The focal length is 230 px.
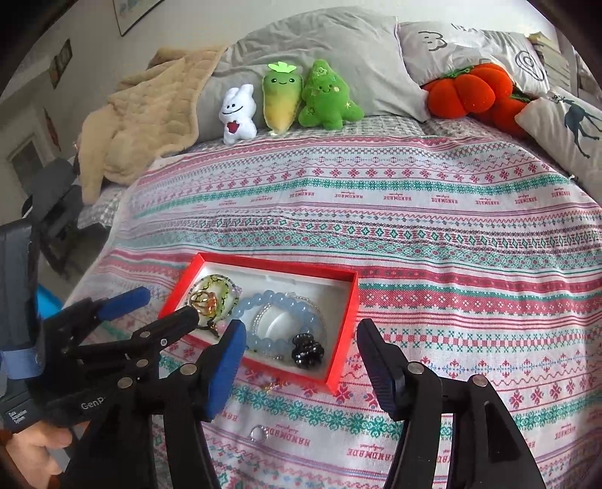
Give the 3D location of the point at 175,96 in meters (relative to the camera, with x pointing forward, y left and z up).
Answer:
(0.614, 0.480, 0.641)

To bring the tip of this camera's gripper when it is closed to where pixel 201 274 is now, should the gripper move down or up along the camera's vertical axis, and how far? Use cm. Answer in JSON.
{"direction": "up", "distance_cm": 2.5}

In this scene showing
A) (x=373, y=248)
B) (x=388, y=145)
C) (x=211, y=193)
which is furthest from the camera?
(x=211, y=193)

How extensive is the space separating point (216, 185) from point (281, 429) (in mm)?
423

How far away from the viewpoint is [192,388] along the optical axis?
0.065 meters

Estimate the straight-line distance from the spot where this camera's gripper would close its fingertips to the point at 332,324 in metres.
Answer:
0.052

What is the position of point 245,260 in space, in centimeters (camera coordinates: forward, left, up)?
(22.5, 5.6, 0.4)

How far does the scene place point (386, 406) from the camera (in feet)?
0.228

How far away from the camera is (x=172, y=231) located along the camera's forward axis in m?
0.349

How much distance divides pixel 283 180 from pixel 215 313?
25.3 cm

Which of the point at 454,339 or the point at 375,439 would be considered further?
the point at 454,339

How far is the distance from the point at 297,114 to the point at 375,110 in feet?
0.742

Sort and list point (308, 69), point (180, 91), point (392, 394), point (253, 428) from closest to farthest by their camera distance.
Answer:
point (392, 394), point (253, 428), point (308, 69), point (180, 91)

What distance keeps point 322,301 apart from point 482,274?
0.595 feet

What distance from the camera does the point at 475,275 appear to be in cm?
19.8

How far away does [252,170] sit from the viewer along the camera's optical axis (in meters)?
0.406

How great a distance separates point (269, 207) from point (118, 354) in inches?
11.56

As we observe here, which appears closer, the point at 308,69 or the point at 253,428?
the point at 253,428

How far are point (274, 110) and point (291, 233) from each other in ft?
1.415

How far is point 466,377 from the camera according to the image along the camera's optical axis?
0.471 ft

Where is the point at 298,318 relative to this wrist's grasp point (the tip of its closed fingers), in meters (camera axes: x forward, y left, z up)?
(0.058, 0.004, -0.008)

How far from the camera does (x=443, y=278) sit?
0.205 m

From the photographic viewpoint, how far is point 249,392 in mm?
186

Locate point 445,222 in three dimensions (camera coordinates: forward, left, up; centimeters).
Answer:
(25.9, -18.8, 5.5)

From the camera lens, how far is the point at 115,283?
30.4 cm

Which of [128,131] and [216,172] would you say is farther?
[128,131]

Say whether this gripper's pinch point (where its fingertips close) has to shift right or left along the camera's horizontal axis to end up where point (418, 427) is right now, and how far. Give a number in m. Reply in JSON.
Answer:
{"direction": "right", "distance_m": 0.031}
